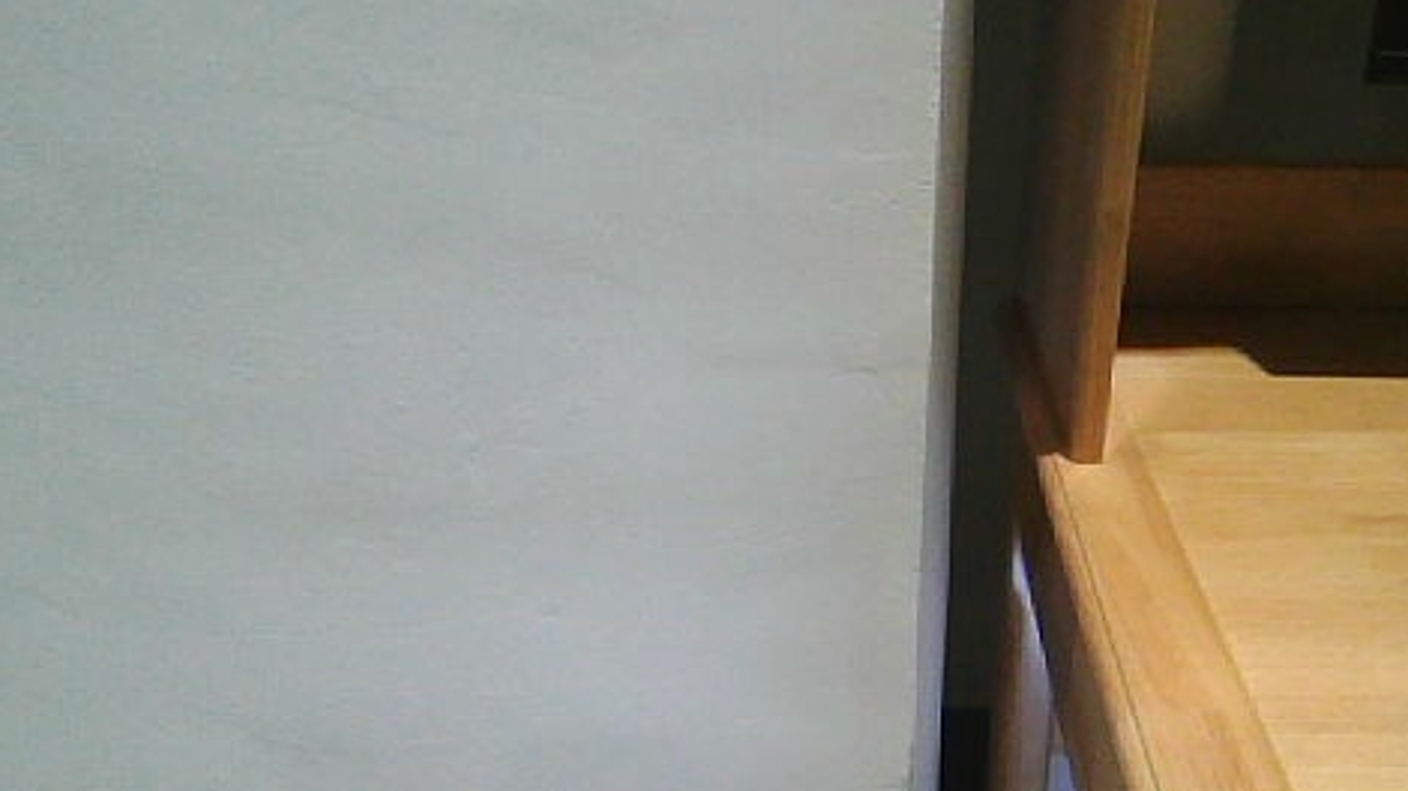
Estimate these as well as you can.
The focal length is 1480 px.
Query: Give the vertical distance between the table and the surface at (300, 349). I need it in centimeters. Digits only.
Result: 5.6
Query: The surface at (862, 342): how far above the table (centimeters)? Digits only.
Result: 5.9
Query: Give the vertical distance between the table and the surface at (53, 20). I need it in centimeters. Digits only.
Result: 18.6
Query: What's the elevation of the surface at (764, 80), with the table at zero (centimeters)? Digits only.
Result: 16.6
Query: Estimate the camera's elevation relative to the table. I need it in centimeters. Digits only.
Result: 28.4
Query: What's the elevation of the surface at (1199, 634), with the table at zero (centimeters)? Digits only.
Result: 0.0
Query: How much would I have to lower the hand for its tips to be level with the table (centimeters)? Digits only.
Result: 19.7
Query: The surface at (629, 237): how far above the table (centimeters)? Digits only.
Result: 10.4
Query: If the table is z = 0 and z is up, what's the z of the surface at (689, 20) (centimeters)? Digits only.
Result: 18.7
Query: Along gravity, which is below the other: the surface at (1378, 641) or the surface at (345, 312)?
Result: surface at (1378, 641)
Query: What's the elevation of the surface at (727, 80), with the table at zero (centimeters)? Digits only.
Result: 16.6
